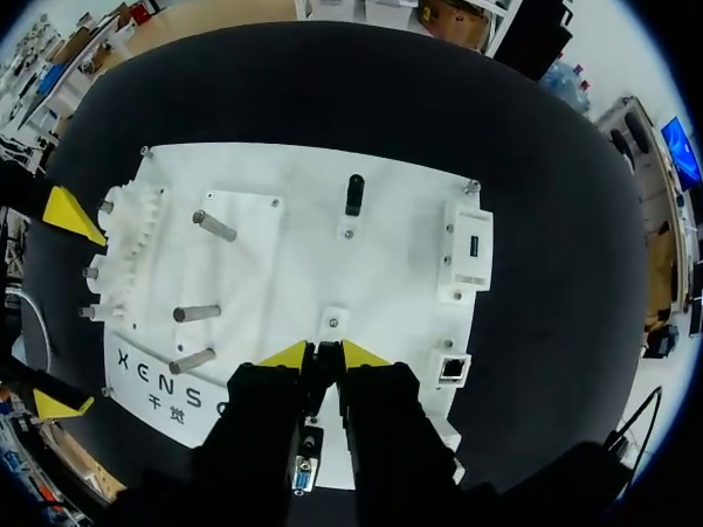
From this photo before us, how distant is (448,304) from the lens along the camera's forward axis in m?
0.146

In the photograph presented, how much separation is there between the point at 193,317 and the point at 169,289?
0.191 ft

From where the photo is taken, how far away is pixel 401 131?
167mm

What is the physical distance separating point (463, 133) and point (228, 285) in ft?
0.694

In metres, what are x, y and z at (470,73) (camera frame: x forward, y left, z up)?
(0.182, -0.132, 0.200)

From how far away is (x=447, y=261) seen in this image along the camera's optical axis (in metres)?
0.138

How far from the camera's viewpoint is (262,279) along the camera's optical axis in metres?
0.143

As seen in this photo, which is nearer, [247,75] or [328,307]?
[328,307]

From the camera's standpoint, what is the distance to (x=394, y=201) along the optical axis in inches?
6.04

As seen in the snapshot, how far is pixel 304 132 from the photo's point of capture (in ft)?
0.539

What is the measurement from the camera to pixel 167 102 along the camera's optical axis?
16.7 cm

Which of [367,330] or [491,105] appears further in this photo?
[491,105]

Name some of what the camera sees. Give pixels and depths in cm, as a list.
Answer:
- white socket block [453,368]: 12.8 cm
- short black upright peg [355,194]: 11.8 cm
- small white stud [331,323]: 14.3 cm

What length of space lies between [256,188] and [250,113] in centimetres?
7.8

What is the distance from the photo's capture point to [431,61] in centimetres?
18.1

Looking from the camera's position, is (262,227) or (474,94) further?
(474,94)

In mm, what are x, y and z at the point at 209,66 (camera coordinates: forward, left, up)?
(175, 154, 221)

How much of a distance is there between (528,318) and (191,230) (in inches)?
10.17
